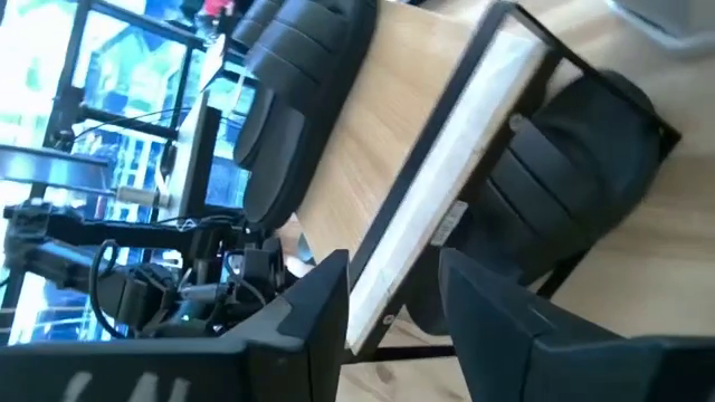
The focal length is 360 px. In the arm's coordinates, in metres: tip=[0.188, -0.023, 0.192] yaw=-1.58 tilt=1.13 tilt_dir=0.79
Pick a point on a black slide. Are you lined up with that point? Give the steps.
Black slide: at (306, 37)
Going straight down, the gripper lands at: (670, 294)
Gap right in the image ≈ -0.128 m
Gap up in the image ≈ 0.195 m
Image right, in the arm's axes = (cos(yaw), sin(yaw)) = (cos(-1.58), sin(-1.58)) = (-0.009, -1.000)
Image up, in the arm's axes = (-sin(yaw), cos(yaw)) = (1.000, -0.009)
Move = gap right × image right + gap up × image up = -0.128 × (-0.009, -1.000) + 0.195 × (1.000, -0.009) = (0.196, 0.126) m
Target = tip + move = (0.188, -0.023) + (0.196, 0.126) = (0.384, 0.103) m
Distance to move = √(0.196² + 0.126²) = 0.233 m
Lined up (within 0.02 m)? 0.233 ≥ 0.02, so no
